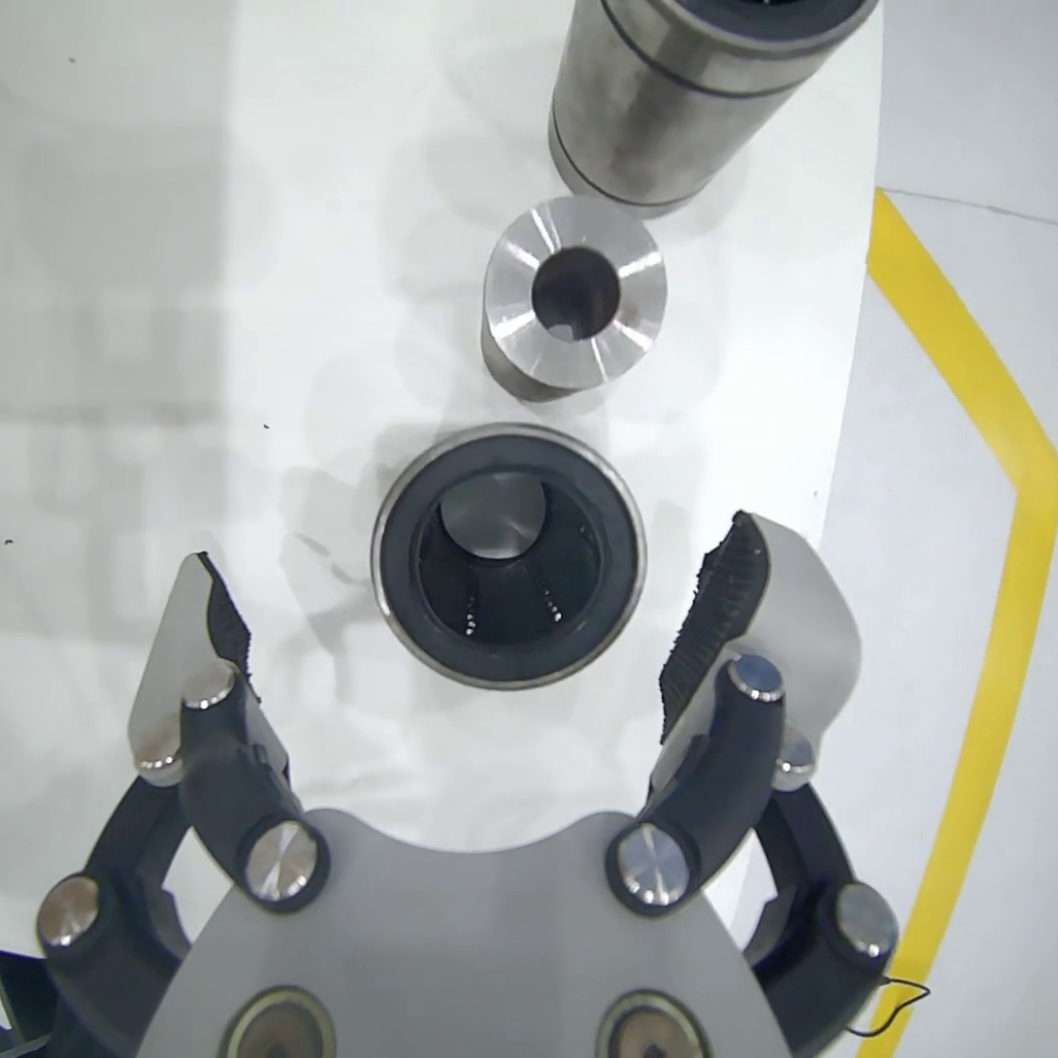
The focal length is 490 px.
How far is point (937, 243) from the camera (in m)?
0.657
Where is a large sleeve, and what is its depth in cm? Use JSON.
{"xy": [670, 94], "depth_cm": 8.6}
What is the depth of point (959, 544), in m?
0.727
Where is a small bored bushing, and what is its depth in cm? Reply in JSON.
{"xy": [573, 297], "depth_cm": 10.9}
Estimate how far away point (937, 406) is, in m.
0.694
